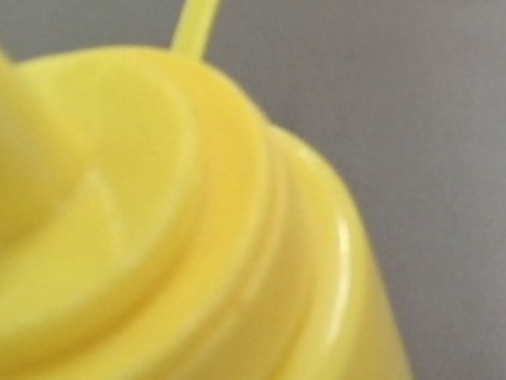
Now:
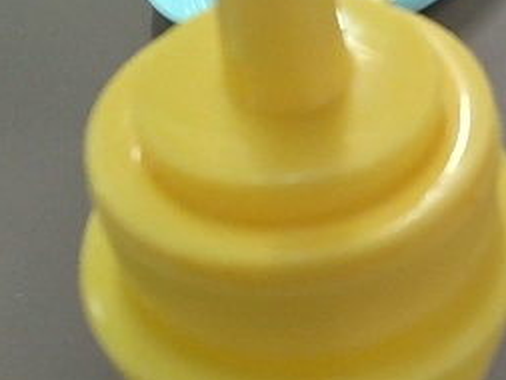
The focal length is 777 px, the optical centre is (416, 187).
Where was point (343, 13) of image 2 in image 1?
moved
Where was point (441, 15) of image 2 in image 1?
out of view
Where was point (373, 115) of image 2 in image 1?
moved
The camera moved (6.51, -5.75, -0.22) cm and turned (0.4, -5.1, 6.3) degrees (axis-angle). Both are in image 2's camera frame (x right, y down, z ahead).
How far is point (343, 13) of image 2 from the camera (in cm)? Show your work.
Match in image 1: it moved, so can't triangulate
Estimated depth ~ 7.2 cm
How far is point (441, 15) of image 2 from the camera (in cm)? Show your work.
Match in image 1: out of view, so can't triangulate
Estimated depth ~ 33.5 cm
